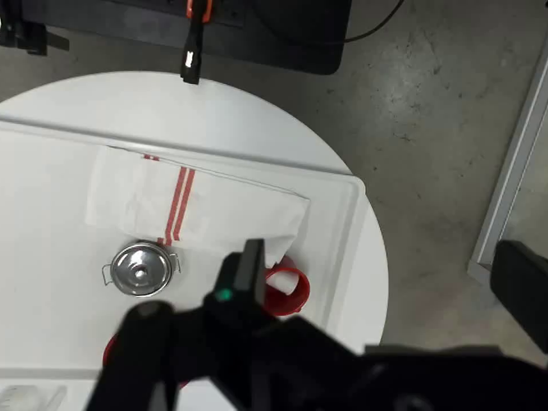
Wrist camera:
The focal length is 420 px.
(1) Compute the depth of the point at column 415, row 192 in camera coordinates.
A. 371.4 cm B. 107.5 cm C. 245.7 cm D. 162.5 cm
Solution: D. 162.5 cm
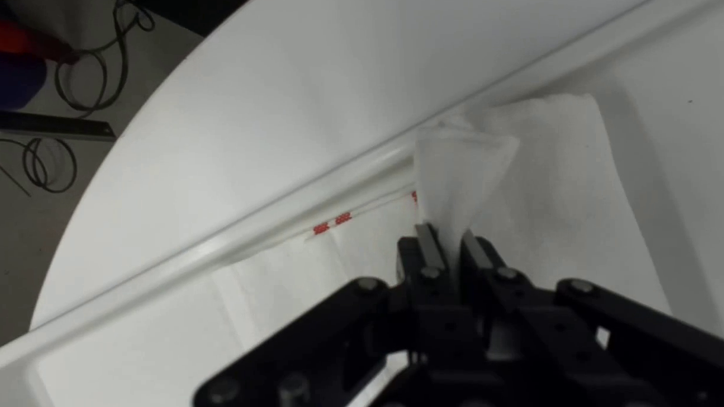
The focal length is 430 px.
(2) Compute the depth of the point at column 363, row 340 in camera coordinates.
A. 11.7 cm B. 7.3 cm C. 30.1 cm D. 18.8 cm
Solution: A. 11.7 cm
